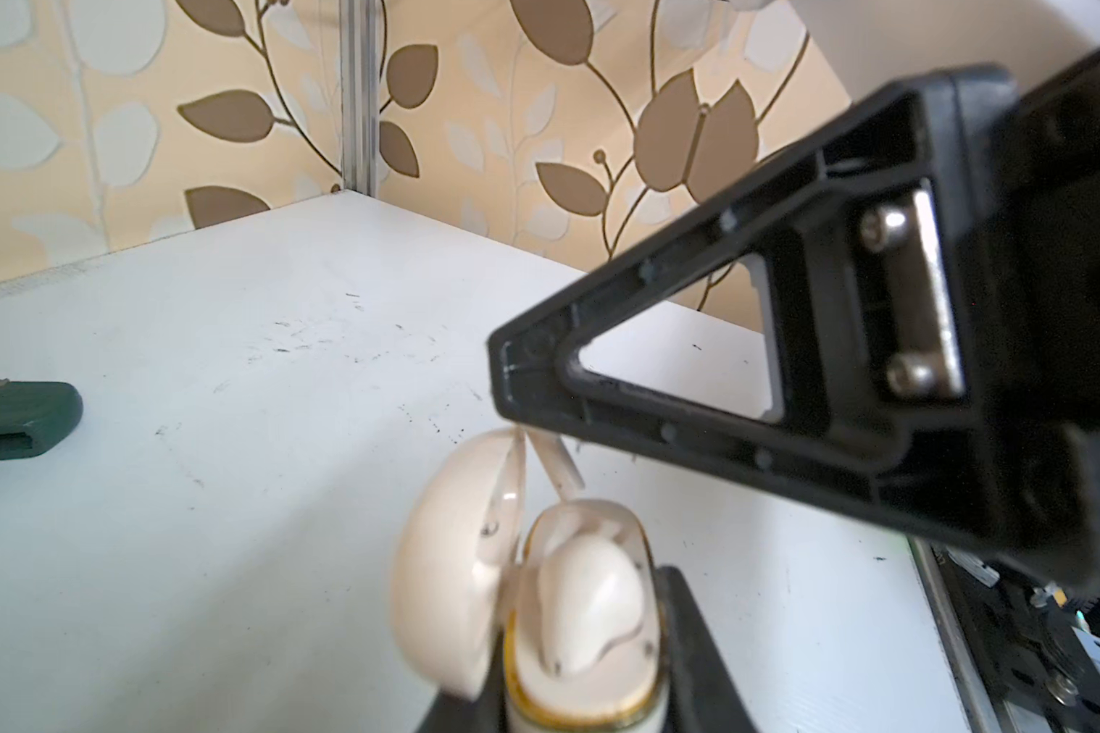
The width across the seated cream earbud located at (587, 577) works out to 15 mm.
